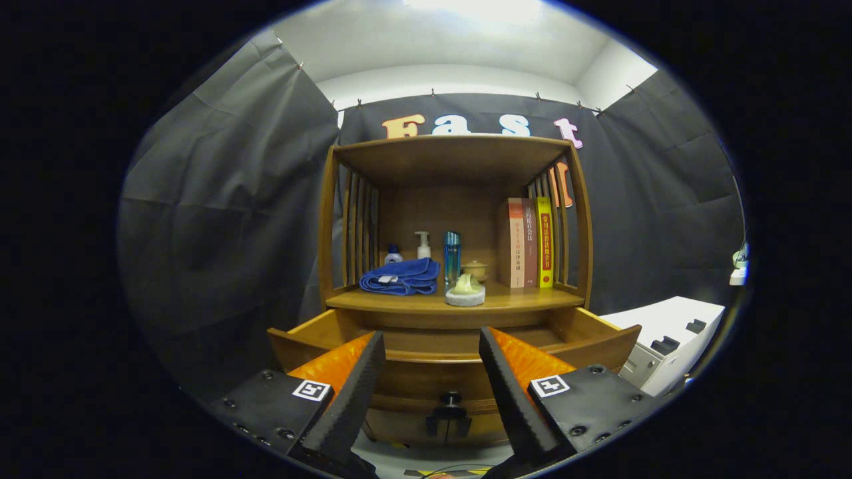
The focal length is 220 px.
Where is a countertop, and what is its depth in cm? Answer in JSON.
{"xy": [526, 299], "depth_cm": 42.2}
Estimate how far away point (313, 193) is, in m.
1.02
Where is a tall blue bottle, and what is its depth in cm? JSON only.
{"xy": [452, 257], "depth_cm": 70.1}
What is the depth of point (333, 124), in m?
1.15
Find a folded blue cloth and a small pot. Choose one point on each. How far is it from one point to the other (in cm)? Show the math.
Folded blue cloth: at (401, 276), depth ≈ 53.1 cm
Small pot: at (476, 268), depth ≈ 66.3 cm
Gap in the image plane ≈ 21.2 cm
Depth gap = 66.3 - 53.1 = 13.2 cm
Straight-line distance = √(gap in the image plane² + depth gap²) = √(21.2² + 13.2²) = 25.0 cm
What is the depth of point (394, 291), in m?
0.52
